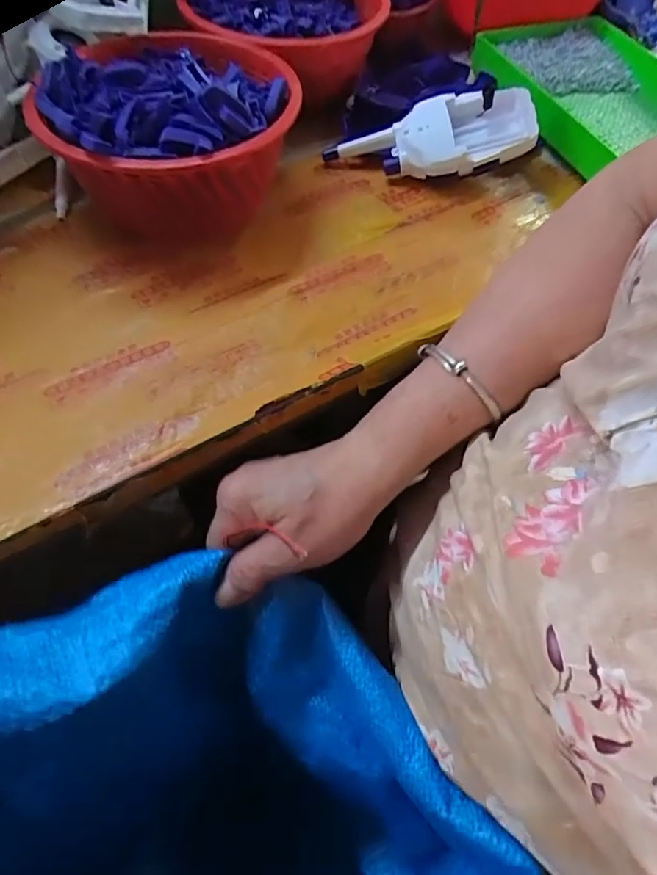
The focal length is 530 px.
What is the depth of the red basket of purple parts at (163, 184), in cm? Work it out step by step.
Edges: (22, 108), (301, 108)
True size ≈ 20.3 cm
Apparent size = 301 − 22 = 279 px
Depth = focal length × true size / apparent size = 530 × 20.3 / 279 = 38.6 cm
